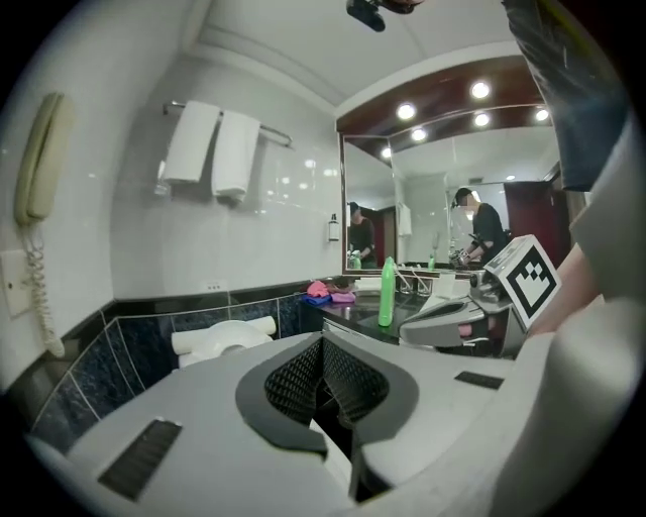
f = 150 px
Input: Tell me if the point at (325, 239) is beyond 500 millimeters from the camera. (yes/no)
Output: yes
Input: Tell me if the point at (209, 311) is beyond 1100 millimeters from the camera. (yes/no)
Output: no
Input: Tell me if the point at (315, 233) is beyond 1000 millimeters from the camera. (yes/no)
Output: no
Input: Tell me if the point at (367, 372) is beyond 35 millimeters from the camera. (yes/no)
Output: yes
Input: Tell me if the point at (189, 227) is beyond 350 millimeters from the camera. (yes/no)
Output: yes
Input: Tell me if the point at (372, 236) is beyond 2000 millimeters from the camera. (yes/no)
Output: no
